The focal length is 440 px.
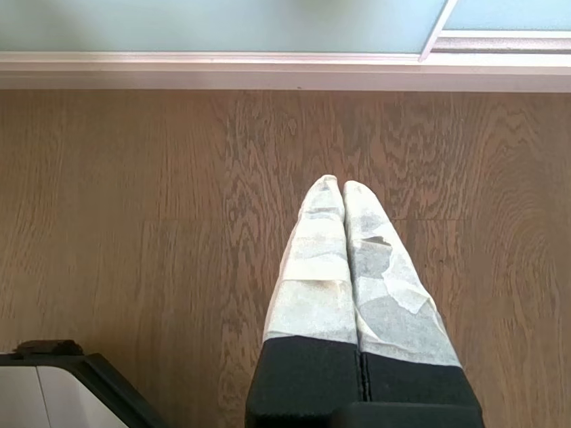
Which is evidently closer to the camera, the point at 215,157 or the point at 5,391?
the point at 5,391

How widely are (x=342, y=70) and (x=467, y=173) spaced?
0.871 feet

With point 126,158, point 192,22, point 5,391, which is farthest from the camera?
point 126,158

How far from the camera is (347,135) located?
2.383 feet

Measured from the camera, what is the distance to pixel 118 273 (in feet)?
2.27

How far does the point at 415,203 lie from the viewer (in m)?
0.70

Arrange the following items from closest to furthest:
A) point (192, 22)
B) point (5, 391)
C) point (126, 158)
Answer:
1. point (5, 391)
2. point (192, 22)
3. point (126, 158)

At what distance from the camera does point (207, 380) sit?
658 mm

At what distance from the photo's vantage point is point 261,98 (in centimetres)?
74.5

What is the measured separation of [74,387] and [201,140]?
0.43 m

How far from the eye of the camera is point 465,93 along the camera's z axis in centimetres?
73.2

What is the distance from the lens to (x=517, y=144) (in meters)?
0.71

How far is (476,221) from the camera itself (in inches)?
27.20

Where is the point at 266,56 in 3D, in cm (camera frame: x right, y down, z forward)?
(-2.8, -24.3, 67.4)

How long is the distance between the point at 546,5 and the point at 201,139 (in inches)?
20.96

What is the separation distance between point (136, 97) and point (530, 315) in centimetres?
73.6

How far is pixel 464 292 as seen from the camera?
671 mm

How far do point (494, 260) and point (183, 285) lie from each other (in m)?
0.49

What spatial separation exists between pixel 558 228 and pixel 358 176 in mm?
334

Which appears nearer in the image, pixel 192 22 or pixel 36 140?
pixel 192 22

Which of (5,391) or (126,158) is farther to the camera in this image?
(126,158)

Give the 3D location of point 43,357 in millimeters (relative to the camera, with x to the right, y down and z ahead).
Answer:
(-240, 143, 436)

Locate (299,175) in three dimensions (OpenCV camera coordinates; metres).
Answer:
(0.023, -0.064, 0.716)
